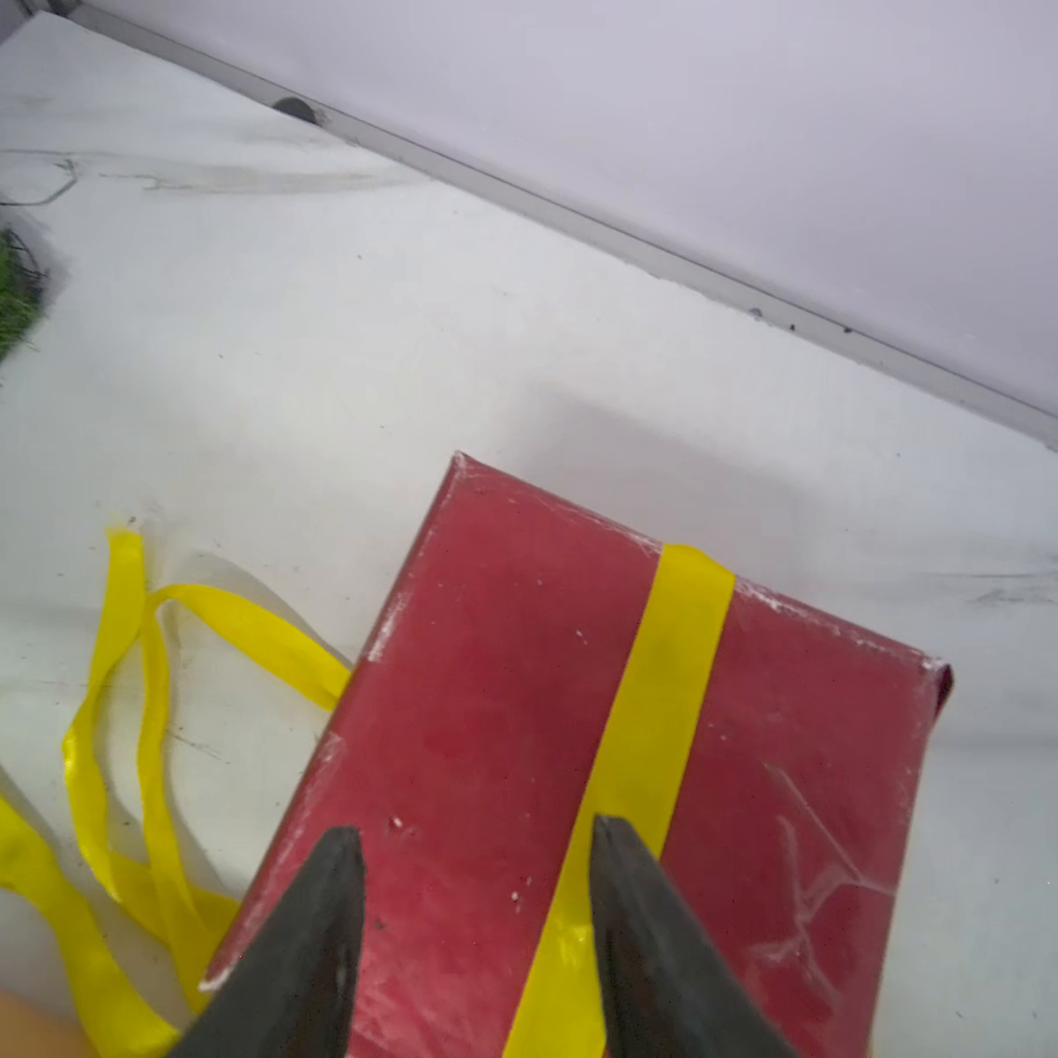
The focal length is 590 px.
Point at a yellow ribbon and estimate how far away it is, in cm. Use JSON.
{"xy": [672, 677], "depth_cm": 14.3}
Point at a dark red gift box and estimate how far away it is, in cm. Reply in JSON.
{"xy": [484, 733], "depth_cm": 14.5}
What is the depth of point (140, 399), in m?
0.279
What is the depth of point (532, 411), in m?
0.262
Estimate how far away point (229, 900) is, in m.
0.205
